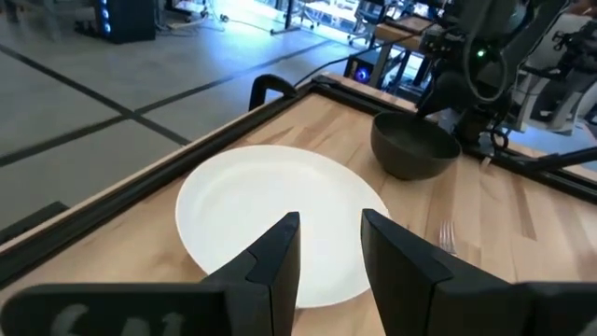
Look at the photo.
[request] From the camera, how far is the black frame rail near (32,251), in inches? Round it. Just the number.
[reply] 10
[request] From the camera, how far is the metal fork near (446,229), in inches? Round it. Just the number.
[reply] 17
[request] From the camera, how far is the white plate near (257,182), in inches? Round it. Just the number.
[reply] 16
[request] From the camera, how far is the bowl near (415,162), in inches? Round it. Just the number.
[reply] 18
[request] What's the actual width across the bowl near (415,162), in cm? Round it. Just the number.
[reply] 14
